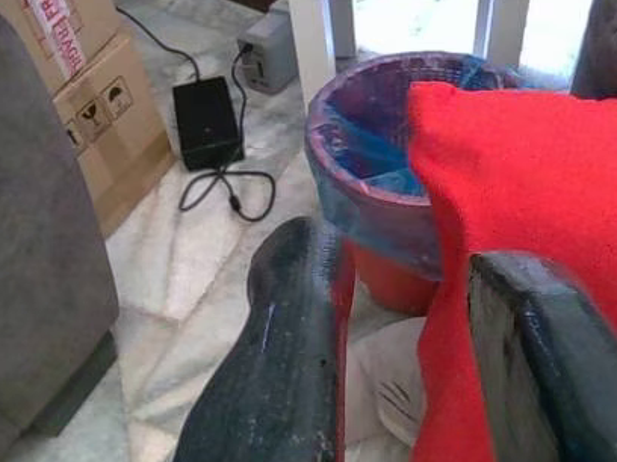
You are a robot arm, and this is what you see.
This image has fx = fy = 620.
- What's the camera's distance to the point at (598, 186)? Give it in metres. Just the number.
= 0.279
- How far is the point at (383, 213) from me, looking through this camera? Give it in metres. Just the number.
= 0.610
- Can you tell how far the point at (132, 423) is from the camera? Give it in metres. Just the number.
= 0.750
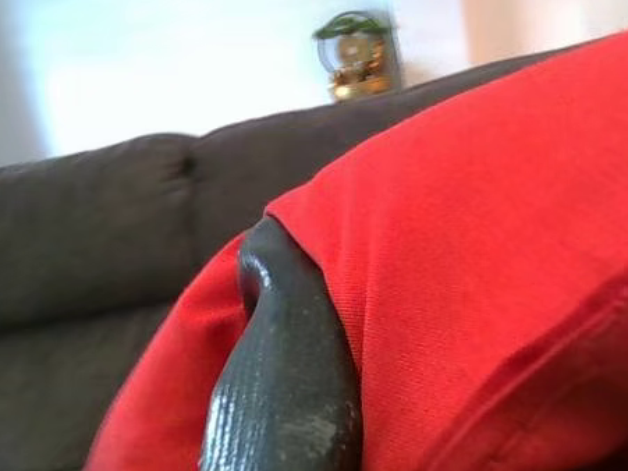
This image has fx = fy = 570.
- What's the camera's distance to the point at (497, 101)? Give it in metres. Just the number.
= 0.071
- How far is the point at (599, 73) from me, looking through this camera? Give it in metres. Just the number.
= 0.067
- Can you tell how far the point at (461, 321) is from the camera? Give it in metres. Just the number.
= 0.057
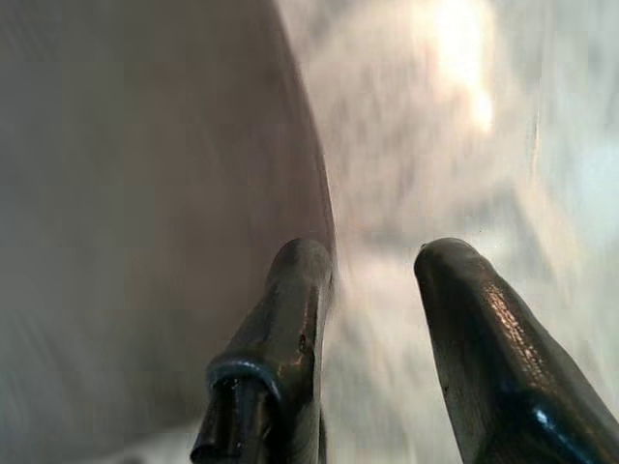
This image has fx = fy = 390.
- What's the camera's distance to the point at (360, 147)? Give it in metres. Just the number.
= 0.699
- How far is the point at (377, 348) from me, looking through this camera? Give it in metres. Just the number.
= 0.607
- Can you tell how far the point at (470, 204) is from the camera? Give it in metres. Just the number.
= 0.650
